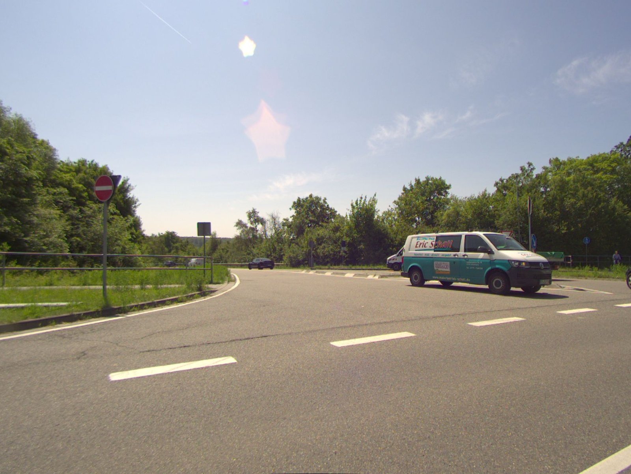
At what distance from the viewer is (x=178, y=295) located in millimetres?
10259

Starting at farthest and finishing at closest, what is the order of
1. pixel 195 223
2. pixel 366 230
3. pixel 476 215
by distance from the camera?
pixel 366 230 → pixel 476 215 → pixel 195 223

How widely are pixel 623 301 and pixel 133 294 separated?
1234 centimetres

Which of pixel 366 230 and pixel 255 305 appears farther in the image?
pixel 366 230

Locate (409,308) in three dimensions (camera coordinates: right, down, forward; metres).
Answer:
(1.99, 1.46, 8.20)

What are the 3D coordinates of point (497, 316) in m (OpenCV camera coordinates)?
(3.56, 1.48, 7.54)

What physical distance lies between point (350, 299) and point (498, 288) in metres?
5.00

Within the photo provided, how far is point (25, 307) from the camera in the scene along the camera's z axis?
23.3 feet

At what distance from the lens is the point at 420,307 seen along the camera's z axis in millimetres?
8531

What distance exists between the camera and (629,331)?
644 cm

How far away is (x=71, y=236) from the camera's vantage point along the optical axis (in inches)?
1098

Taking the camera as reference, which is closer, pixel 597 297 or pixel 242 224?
pixel 597 297

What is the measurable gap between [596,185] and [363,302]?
4387cm

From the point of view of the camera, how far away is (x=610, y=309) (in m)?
8.71

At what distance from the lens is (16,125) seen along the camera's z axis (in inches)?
1076

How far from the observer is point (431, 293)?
35.8 ft

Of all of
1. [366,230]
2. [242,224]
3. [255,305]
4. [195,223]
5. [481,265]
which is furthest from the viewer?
[242,224]

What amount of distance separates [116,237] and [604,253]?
1663 inches

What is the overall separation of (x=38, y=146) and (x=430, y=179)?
3784cm

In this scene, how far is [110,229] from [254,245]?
108ft

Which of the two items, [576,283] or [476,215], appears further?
[476,215]

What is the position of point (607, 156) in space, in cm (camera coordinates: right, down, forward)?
(2949, -781, 3903)

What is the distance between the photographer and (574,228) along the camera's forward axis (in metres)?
34.5
